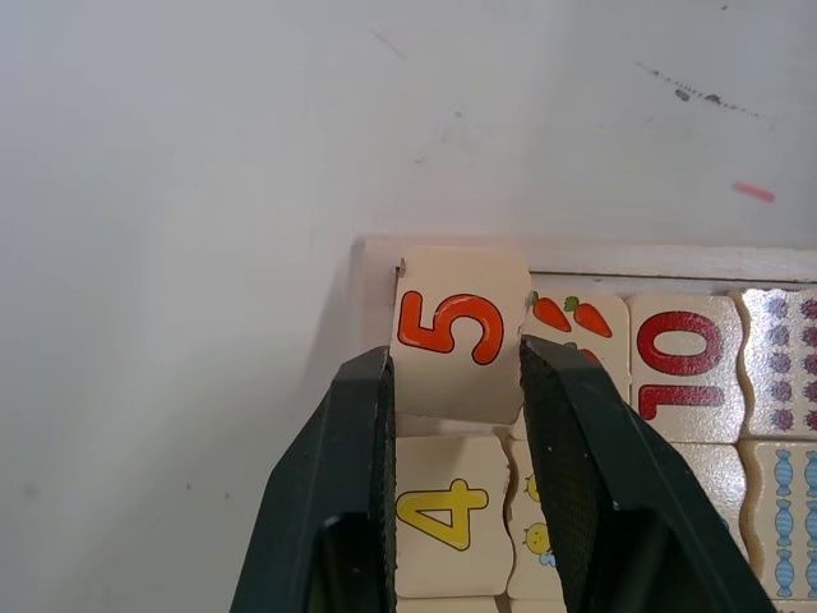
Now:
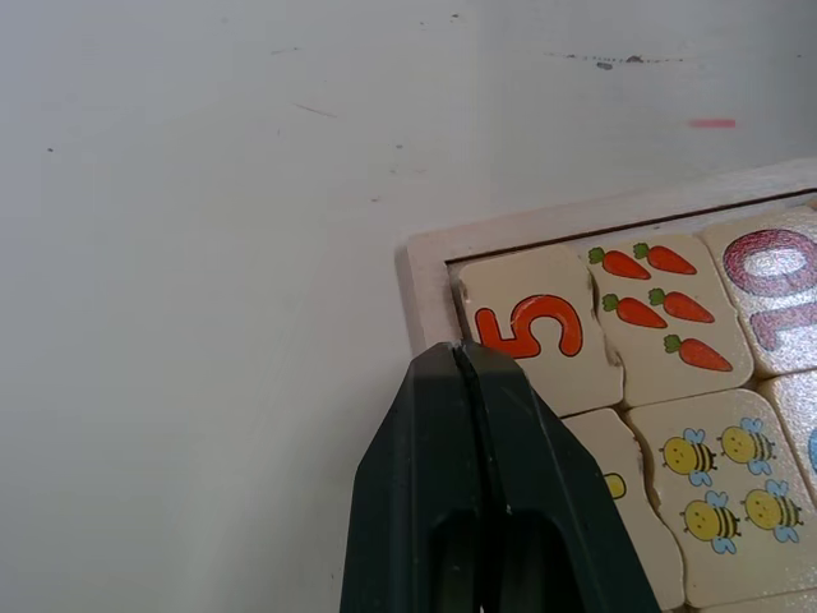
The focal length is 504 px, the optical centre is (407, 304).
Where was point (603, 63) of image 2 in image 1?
[682, 91]
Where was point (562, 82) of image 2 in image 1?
[633, 101]
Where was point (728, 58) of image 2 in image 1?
[804, 130]
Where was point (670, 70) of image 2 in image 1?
[742, 125]
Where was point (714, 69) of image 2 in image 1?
[784, 138]
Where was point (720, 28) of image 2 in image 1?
[814, 93]
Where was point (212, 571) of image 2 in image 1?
[185, 450]
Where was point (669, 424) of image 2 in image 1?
hidden
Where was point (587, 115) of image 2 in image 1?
[642, 146]
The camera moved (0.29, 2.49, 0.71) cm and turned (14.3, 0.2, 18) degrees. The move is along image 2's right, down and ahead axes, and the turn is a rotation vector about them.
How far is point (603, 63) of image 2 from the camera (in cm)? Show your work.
Match in image 1: (682, 91)
Lens distortion: small
With the camera's turn undone = (682, 91) rotated by (-14.3, -0.2, -18) degrees = (603, 160)
Disparity in y = 160 - 63 = 97 px
Pixels from centre = 160 - 304 = -144 px
Depth = (focal length * move down - pixels from centre * move ahead) / disparity = (504 * 2.49 - (-144) * 0.71) / 97 = (1254.96 - (-102.24)) / 97 = 1357.2 / 97 = 14.0 cm
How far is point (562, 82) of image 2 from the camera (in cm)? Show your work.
Match in image 1: (633, 101)
Lens distortion: small
With the camera's turn undone = (633, 101) rotated by (-14.3, -0.2, -18) degrees = (564, 181)
Disparity in y = 181 - 82 = 99 px
Pixels from centre = 181 - 304 = -123 px
Depth = (focal length * move down - pixels from centre * move ahead) / disparity = (504 * 2.49 - (-123) * 0.71) / 99 = (1254.96 - (-87.33)) / 99 = 1342.29 / 99 = 13.6 cm
